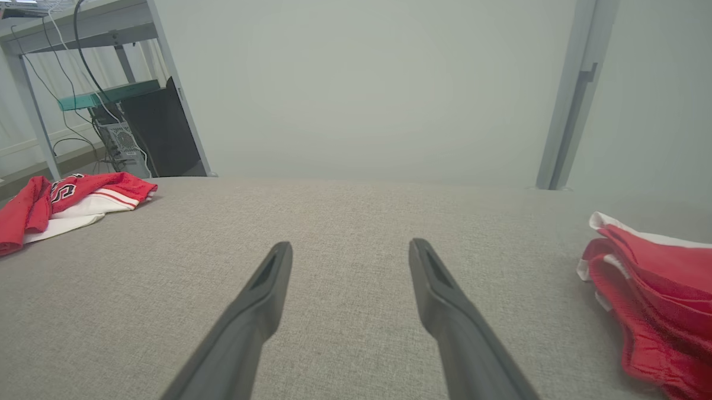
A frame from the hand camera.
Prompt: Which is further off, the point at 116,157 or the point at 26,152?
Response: The point at 26,152

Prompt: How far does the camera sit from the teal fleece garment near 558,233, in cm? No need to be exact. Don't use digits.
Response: No teal fleece garment in view

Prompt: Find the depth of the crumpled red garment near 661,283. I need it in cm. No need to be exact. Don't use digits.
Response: Seventeen centimetres

